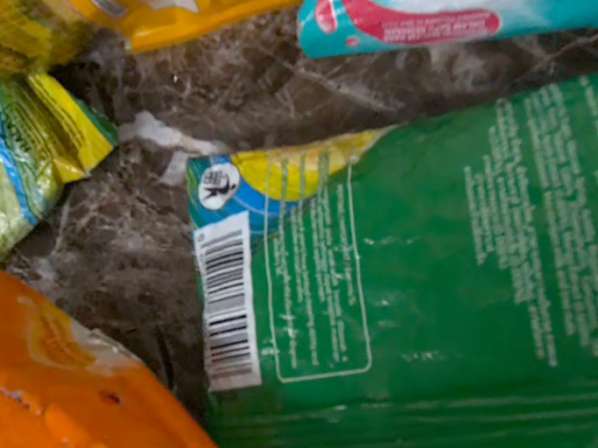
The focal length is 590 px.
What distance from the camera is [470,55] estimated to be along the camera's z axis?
0.473 ft

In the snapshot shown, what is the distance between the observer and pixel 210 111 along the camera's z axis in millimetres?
167

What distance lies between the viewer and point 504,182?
0.360 ft

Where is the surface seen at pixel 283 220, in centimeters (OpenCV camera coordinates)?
(-0.3, 0.0, 12.8)

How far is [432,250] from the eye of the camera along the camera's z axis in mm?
112

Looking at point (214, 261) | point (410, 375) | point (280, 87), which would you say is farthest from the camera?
point (280, 87)

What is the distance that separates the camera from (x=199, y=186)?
0.15 metres

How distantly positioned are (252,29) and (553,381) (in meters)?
0.12

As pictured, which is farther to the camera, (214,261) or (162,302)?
(162,302)

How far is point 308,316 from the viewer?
120mm

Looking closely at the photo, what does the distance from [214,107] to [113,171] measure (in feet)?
0.12

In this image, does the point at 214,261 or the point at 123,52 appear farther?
the point at 123,52

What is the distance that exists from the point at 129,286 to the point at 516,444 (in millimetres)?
112

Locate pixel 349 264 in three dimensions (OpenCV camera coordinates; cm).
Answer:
(1.1, 0.8, 11.9)

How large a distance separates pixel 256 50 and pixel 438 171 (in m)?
0.07

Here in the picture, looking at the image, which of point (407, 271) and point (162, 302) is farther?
point (162, 302)

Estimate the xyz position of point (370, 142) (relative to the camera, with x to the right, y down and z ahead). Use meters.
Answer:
(0.016, -0.016, 0.128)

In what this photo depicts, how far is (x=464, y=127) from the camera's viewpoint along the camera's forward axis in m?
0.12

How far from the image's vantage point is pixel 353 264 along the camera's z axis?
11.8cm

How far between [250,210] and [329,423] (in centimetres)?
4.7

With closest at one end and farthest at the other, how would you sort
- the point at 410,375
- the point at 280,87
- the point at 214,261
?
the point at 410,375 < the point at 214,261 < the point at 280,87

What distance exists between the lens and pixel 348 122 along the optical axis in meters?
0.15

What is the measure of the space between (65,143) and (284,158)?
0.07m
